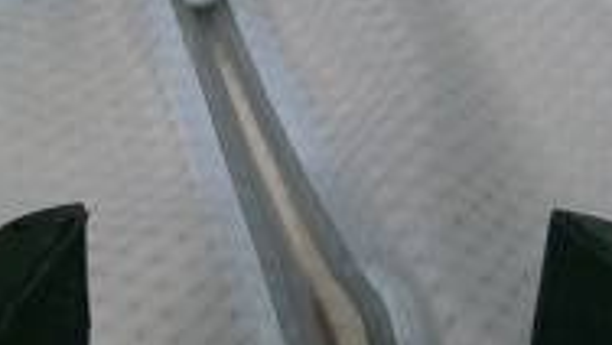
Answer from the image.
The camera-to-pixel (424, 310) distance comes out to 0.16 m.
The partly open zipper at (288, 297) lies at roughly 0.16 m from the camera.
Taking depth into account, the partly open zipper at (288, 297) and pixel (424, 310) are 0.03 m apart.
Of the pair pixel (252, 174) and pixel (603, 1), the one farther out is pixel (603, 1).
